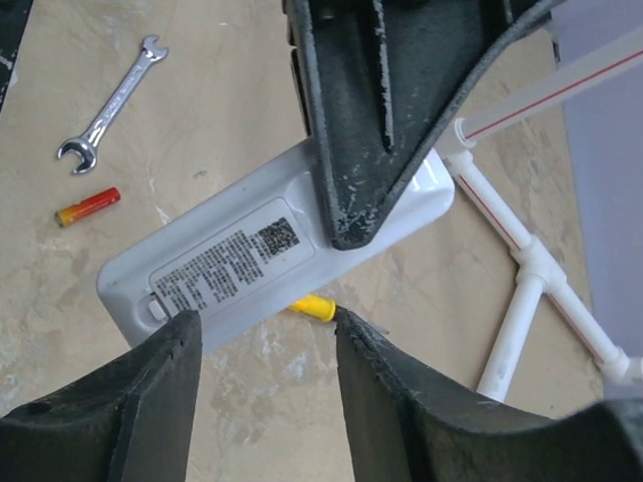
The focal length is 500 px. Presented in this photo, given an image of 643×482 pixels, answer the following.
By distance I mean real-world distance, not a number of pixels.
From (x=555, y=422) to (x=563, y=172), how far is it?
771 millimetres

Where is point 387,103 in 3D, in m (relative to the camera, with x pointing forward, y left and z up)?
(0.156, -0.020, 0.043)

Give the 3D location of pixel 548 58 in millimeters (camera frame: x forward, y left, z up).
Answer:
(800, -353, 285)

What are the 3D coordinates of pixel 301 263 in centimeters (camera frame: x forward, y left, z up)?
(17.2, 0.7, -0.8)

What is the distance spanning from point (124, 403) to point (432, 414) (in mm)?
46

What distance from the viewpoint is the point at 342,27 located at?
0.154 metres

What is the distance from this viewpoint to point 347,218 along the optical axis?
164 millimetres

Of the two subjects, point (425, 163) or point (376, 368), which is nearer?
point (376, 368)

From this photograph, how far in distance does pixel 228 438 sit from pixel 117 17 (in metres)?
0.323

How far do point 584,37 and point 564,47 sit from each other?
0.031 meters

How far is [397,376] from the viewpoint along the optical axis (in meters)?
0.093

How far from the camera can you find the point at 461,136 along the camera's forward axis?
51.1 centimetres

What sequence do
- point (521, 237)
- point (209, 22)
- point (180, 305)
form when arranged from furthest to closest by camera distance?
1. point (521, 237)
2. point (209, 22)
3. point (180, 305)

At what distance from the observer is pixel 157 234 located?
0.174 meters

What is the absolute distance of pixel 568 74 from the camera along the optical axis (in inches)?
16.82

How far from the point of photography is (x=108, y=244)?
0.320 metres

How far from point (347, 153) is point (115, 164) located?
234mm

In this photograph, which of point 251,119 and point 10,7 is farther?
point 251,119

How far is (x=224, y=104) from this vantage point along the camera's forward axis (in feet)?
1.327

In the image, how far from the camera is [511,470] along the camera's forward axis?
5.0 cm

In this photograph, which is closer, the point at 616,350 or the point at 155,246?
the point at 155,246

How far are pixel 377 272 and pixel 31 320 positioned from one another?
0.290 meters

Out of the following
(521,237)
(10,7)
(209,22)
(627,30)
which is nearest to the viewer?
(10,7)
